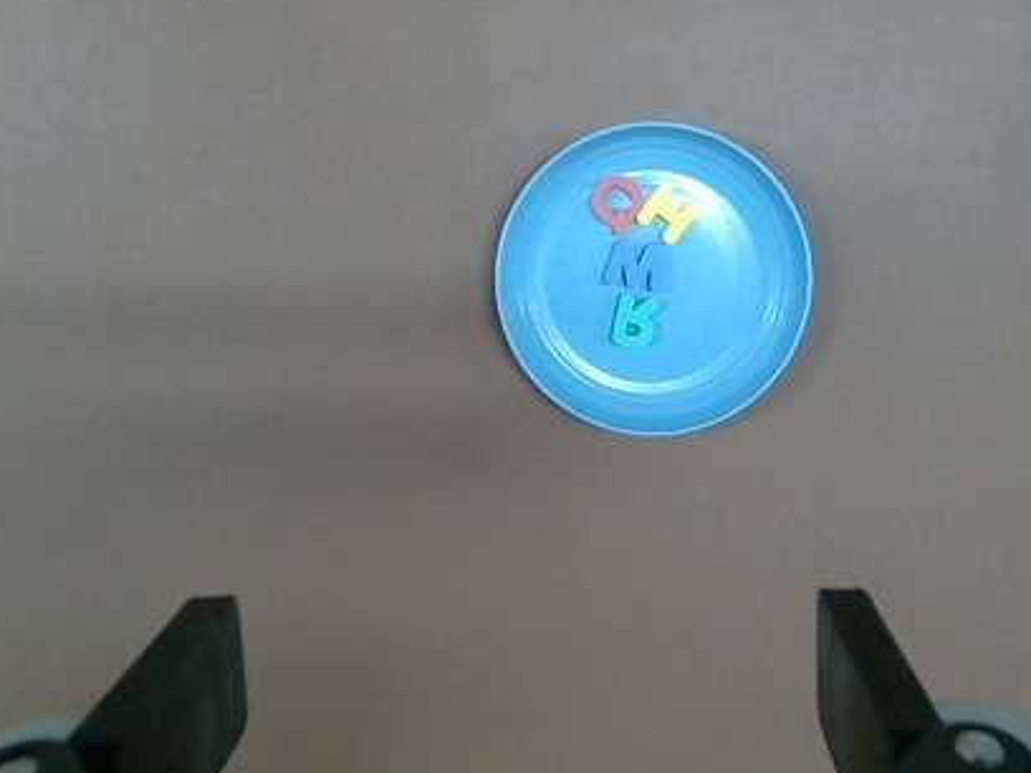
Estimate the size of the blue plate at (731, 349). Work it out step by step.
Actual size: about 19.8 cm
Edges: (496, 279), (812, 279)
Size in the image = 812 - 496 = 316 px
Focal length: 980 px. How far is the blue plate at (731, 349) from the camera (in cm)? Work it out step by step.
Distance from the camera = focal length * actual size / size in the image = 980 * 19.8 / 316 = 61.4 cm
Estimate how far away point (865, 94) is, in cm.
62.0
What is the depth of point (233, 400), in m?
0.647
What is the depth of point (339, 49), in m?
0.628
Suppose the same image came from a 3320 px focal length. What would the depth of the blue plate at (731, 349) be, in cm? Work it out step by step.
Distance from the camera = focal length * actual size / size in the image = 3320 * 19.8 / 316 = 208.0 cm
